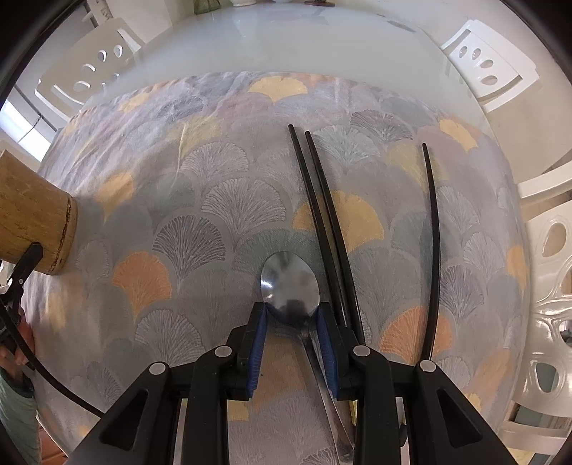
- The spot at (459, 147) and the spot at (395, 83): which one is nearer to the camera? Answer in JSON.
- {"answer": "spot at (459, 147)"}
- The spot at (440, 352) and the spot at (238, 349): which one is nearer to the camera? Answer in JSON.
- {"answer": "spot at (238, 349)"}
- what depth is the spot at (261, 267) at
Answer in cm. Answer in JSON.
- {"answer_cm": 13.4}
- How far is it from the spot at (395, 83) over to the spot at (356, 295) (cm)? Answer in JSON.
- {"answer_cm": 25.2}
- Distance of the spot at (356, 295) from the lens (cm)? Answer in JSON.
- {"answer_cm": 12.8}
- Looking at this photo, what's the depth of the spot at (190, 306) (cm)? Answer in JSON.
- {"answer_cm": 13.0}
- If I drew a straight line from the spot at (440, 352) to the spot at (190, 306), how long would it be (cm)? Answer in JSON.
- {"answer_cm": 17.3}
